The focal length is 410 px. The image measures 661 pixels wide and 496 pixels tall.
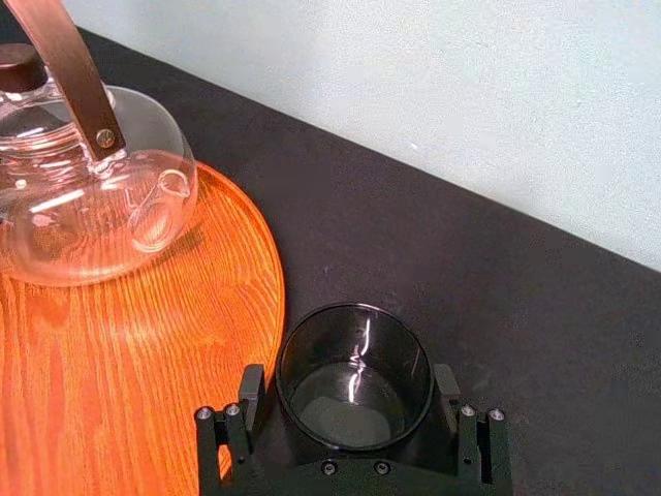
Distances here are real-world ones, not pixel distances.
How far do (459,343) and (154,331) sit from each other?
183 mm

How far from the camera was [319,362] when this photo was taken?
0.213m

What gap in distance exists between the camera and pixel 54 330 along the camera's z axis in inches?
9.48

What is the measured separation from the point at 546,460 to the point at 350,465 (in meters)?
0.134

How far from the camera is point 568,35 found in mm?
236

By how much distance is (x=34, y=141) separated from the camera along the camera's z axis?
0.685ft

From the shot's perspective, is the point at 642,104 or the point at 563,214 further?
the point at 563,214

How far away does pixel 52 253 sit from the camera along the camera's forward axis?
0.748ft

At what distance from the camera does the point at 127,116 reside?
242 mm

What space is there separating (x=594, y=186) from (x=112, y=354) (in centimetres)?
33.0

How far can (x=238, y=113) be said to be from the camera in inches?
16.30

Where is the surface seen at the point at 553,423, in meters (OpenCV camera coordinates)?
(0.117, 0.090, 0.214)

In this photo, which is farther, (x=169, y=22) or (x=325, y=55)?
(x=169, y=22)

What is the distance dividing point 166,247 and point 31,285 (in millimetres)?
94

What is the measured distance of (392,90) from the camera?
0.326 m

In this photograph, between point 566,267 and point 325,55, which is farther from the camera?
point 325,55

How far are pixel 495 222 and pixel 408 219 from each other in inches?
2.67

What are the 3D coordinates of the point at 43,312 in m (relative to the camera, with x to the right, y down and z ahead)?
(-0.178, 0.036, 0.249)

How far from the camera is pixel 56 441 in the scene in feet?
0.654

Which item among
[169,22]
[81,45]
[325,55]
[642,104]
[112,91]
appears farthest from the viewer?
[169,22]

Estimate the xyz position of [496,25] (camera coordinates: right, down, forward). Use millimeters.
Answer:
(103, -144, 254)

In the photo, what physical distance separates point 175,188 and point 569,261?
0.267 meters

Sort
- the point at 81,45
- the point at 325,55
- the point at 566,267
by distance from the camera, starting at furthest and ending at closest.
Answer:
1. the point at 325,55
2. the point at 566,267
3. the point at 81,45
